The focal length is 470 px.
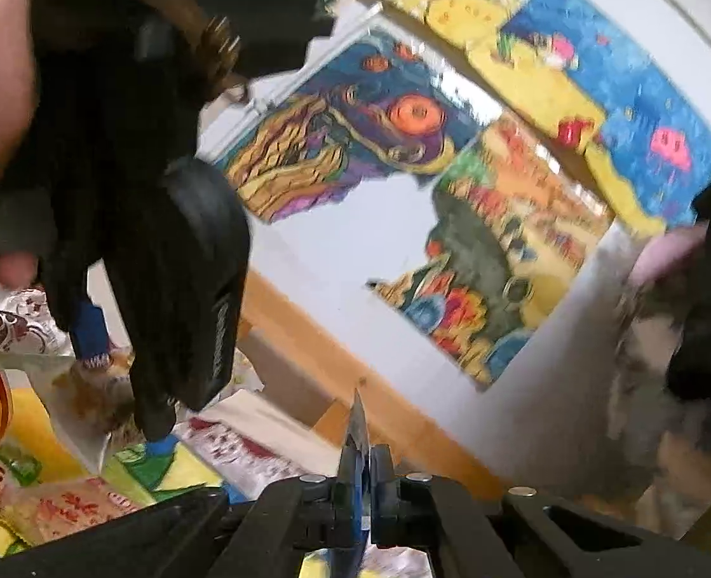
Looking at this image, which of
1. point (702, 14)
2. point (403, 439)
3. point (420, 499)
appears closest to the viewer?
point (420, 499)

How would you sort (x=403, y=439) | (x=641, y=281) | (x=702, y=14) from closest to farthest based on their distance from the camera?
(x=641, y=281) < (x=403, y=439) < (x=702, y=14)

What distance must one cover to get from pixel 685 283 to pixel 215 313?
53.2 centimetres

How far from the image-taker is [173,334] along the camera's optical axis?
5.08 inches

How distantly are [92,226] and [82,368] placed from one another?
9.1 cm

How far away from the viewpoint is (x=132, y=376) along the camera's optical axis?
15.2 centimetres

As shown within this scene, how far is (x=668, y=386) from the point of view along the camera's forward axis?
1.149ft

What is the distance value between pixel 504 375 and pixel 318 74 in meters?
0.521

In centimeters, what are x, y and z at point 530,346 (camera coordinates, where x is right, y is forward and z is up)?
(25.3, 65.2, -7.9)

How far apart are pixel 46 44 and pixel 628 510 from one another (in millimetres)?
614

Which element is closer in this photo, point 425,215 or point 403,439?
point 403,439

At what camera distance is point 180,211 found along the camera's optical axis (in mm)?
105

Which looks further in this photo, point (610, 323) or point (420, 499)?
point (610, 323)

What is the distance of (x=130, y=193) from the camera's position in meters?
0.106

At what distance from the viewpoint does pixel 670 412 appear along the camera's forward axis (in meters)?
0.414

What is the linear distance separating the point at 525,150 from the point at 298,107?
0.345 metres

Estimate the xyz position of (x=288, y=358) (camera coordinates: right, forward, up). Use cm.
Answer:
(-8.2, 57.1, -8.4)

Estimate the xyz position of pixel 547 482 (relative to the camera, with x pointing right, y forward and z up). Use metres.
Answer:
(0.289, 0.630, -0.284)

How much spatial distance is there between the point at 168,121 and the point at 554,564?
0.360ft

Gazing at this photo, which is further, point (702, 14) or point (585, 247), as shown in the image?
point (702, 14)

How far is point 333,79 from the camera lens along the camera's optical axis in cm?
66.9

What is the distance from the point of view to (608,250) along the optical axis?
674mm

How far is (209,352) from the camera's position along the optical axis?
0.132 metres
